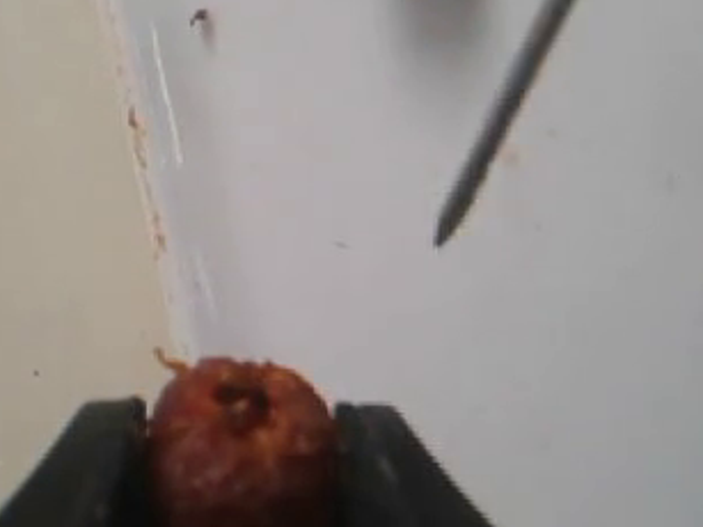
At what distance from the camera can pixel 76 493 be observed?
0.094 meters

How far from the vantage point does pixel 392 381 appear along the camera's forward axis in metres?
0.219

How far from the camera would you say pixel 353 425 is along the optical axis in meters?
0.112

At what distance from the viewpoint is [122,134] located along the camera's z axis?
0.240 m

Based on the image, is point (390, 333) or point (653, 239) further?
point (390, 333)

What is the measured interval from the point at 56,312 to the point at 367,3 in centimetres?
12.1

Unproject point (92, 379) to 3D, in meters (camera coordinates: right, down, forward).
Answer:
(-0.063, 0.028, 0.271)

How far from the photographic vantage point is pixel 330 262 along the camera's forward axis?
8.58 inches

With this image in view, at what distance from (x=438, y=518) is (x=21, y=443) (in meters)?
0.222

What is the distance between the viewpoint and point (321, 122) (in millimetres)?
209

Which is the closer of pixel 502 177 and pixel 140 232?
pixel 502 177

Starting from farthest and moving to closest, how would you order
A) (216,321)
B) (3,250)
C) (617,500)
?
(3,250)
(216,321)
(617,500)

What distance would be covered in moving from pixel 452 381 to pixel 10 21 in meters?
0.128

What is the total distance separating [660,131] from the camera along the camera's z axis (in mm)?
176

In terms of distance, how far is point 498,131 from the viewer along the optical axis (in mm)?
190

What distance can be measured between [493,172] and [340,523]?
94mm

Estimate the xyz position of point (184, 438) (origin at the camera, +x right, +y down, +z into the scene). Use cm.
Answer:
(-1.6, 1.7, 10.9)

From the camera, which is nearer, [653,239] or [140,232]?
[653,239]

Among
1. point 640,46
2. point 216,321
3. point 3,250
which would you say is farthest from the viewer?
point 3,250

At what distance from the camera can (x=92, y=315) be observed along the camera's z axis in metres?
0.263

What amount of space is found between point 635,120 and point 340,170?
0.183 feet

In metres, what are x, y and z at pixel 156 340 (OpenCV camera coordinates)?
(-0.044, 0.017, 0.254)
